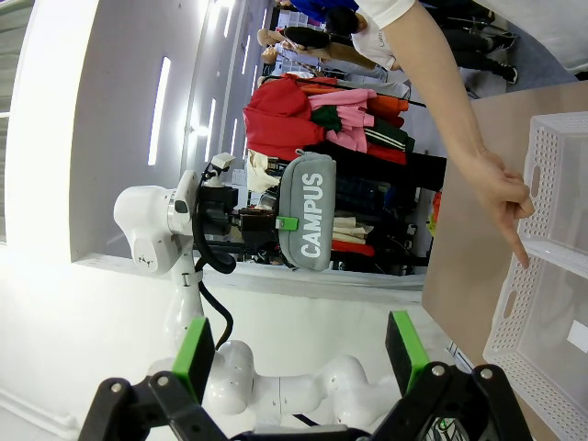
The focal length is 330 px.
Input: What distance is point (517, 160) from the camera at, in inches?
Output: 22.0
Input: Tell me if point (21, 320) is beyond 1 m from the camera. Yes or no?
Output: yes
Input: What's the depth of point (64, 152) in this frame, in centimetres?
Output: 162.1
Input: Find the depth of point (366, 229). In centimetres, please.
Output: 199.7
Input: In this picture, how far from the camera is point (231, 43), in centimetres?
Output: 509.3
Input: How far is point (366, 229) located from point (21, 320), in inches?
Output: 100.8
